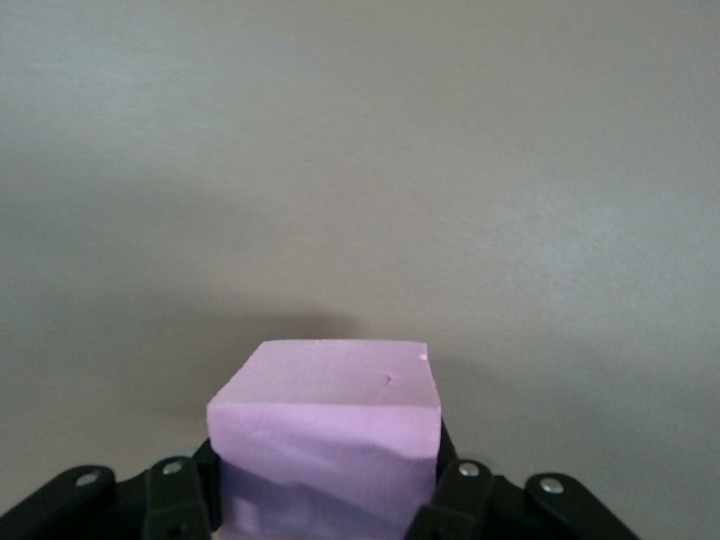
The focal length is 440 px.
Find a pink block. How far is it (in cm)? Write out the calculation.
Position in the image: (323, 426)
Edges: (210, 439), (439, 439)
Size in the image = 439 - 210 = 229 px
Physical size: about 6.1 cm
Distance from the camera = focal length * physical size / size in the image = 440 * 6.1 / 229 = 11.7 cm
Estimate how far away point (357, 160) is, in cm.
21.3
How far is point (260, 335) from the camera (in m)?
0.220
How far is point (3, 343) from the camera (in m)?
0.214
